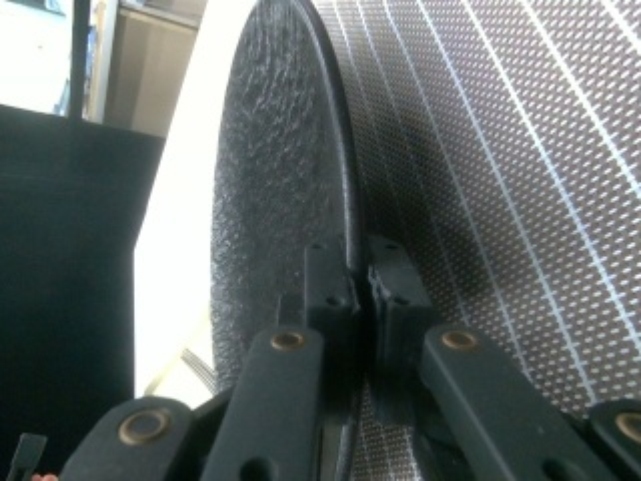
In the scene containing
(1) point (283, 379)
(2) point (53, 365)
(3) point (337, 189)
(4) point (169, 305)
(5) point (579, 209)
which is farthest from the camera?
(2) point (53, 365)

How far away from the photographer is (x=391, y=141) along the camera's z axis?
0.168 m

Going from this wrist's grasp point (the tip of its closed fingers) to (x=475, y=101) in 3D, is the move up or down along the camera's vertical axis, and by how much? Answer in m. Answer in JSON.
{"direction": "up", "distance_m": 0.049}

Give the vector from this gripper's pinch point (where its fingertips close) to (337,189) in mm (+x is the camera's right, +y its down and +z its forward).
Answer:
(-2, -22, 16)

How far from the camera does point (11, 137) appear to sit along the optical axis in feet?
4.444

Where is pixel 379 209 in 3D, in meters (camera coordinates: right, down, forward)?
(0.023, -0.012, 0.173)

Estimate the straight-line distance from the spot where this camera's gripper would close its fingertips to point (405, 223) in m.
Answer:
0.054

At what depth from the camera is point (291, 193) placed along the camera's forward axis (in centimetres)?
17.6

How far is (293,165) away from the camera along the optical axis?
17.2 cm

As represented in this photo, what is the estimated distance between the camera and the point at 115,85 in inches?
65.45

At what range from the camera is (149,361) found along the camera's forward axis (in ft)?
2.088

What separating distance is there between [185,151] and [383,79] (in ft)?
1.263

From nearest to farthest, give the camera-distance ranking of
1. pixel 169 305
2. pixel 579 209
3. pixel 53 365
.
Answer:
pixel 579 209
pixel 169 305
pixel 53 365

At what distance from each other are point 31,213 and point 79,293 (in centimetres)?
29.3

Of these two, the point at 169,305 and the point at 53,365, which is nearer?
the point at 169,305

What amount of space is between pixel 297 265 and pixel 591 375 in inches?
3.97

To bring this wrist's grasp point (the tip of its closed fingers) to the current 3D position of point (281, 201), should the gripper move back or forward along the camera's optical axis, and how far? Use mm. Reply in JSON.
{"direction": "forward", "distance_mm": 71}

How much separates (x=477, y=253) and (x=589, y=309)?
3.5 centimetres

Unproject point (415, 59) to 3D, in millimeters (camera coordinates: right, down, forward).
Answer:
(34, -65, 157)

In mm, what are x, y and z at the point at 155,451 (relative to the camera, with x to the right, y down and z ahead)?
(-20, 26, 52)

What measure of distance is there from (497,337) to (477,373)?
0.065m

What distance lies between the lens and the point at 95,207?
1332 millimetres

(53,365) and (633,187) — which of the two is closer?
(633,187)

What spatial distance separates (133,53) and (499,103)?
1.833 metres

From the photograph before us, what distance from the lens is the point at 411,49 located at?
15.9 cm

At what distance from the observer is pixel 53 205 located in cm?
128.8

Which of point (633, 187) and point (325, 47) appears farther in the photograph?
point (325, 47)
